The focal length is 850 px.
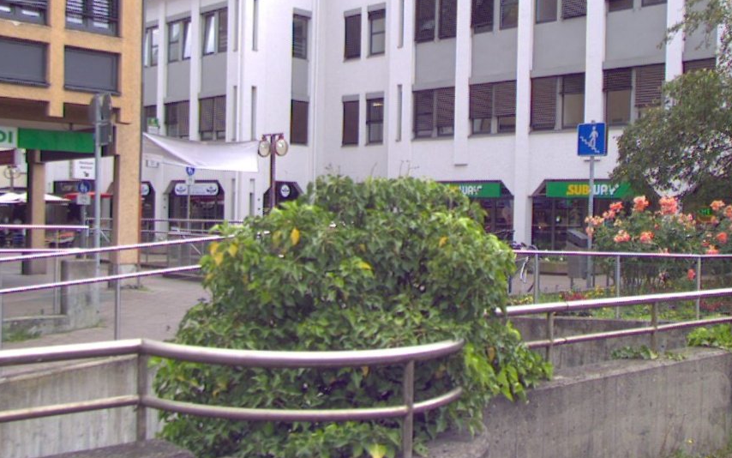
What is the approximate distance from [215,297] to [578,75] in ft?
82.9

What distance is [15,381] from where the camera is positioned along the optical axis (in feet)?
28.8

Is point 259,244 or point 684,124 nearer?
point 259,244

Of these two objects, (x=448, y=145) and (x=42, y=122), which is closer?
(x=42, y=122)

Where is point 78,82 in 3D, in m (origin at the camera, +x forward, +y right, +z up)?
(14.67, -4.97, 2.43)

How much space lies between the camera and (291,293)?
3188mm

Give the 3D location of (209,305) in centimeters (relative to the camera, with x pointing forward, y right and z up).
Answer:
(349, -64, -30)

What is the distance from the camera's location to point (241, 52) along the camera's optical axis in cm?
3201

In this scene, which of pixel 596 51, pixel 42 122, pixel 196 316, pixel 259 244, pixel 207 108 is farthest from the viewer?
pixel 207 108

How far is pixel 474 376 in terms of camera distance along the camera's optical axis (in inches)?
472

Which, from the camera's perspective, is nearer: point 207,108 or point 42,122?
point 42,122

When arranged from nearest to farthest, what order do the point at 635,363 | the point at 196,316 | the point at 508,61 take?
1. the point at 196,316
2. the point at 635,363
3. the point at 508,61

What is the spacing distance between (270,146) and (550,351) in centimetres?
1635

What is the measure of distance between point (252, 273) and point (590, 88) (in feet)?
78.4

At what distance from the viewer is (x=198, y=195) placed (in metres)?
37.4

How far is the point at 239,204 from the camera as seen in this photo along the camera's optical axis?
3205cm

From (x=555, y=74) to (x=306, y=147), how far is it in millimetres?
11477

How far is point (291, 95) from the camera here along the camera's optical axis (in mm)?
33690

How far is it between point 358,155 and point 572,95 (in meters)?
9.65

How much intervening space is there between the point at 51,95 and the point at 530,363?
348 inches

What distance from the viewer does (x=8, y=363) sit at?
32.9 ft

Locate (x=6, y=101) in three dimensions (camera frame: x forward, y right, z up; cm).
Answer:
(1455, -617, 211)

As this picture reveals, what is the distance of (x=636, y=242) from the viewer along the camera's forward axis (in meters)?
13.4
